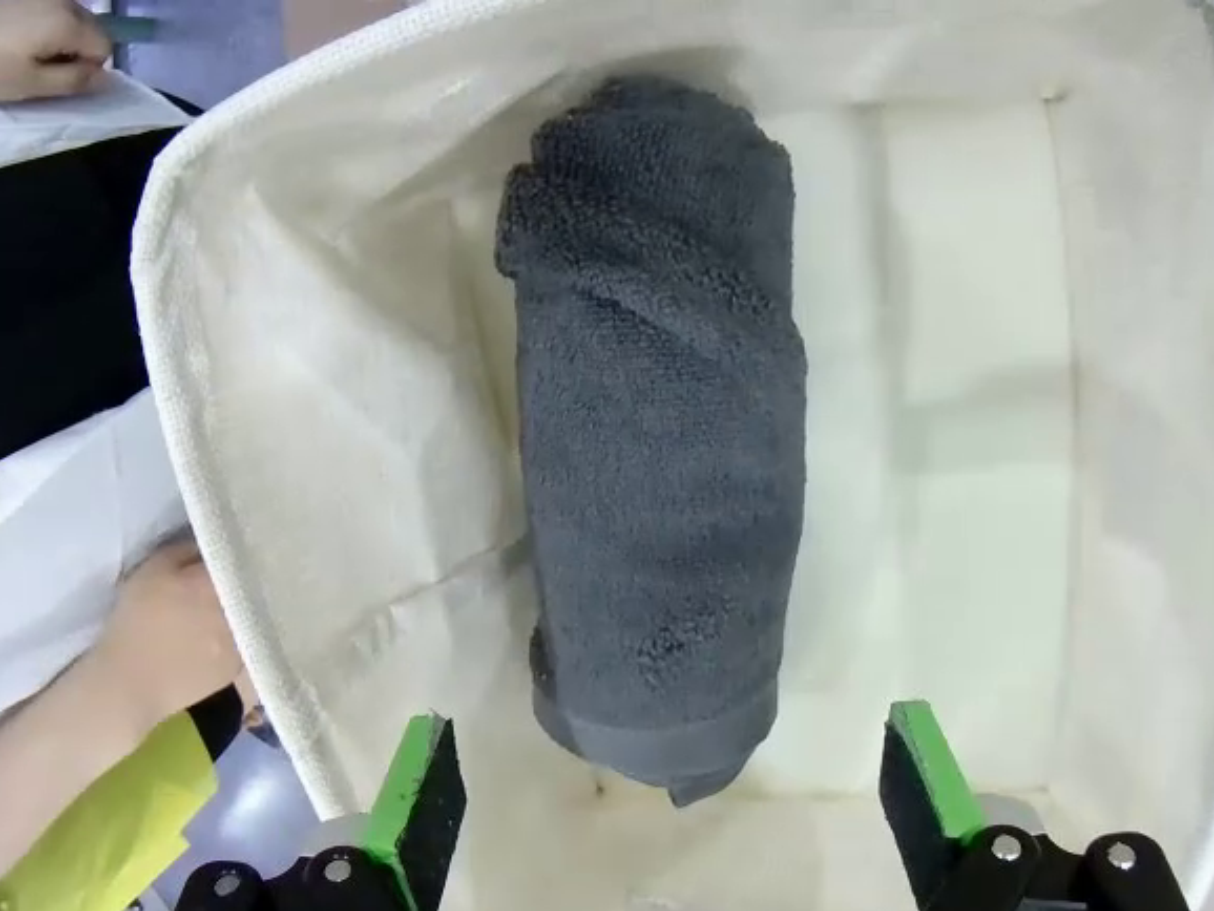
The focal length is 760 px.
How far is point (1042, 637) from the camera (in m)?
0.248
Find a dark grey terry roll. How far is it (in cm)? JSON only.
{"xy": [658, 420], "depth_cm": 18.0}
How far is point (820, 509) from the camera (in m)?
0.255
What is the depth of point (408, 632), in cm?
21.8
